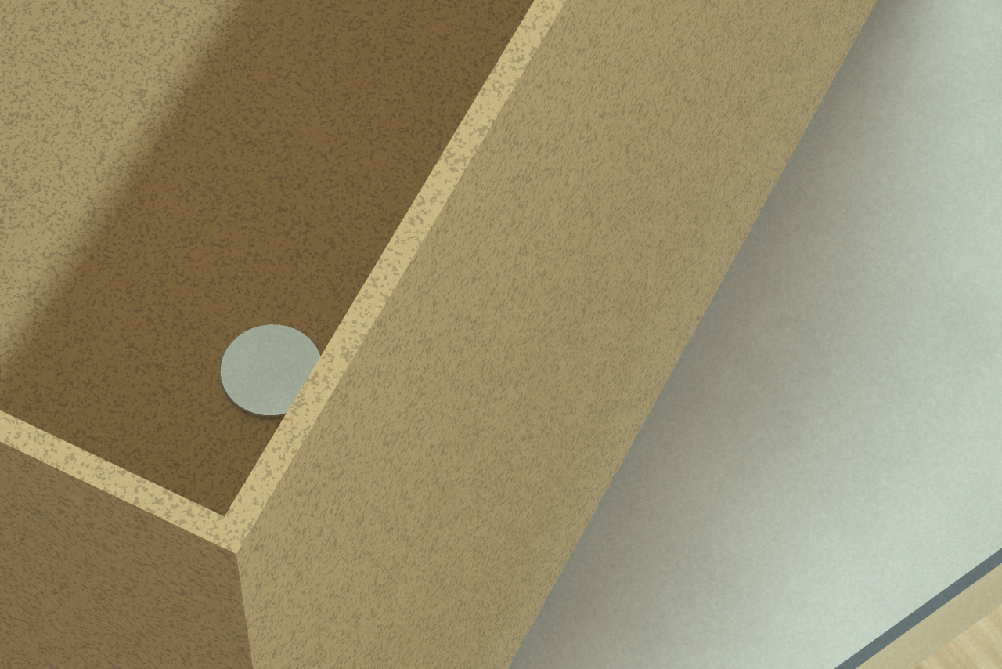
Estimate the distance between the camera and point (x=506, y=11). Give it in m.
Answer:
Seen from the camera, point (x=506, y=11) lies at a depth of 0.840 m.
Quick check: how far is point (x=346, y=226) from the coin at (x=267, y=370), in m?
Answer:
A string stretched from point (x=346, y=226) to the coin at (x=267, y=370) would measure 0.038 m.
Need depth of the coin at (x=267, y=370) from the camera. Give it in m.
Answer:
The camera's distance to the coin at (x=267, y=370) comes out to 0.798 m.
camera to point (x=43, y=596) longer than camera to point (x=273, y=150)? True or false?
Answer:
false
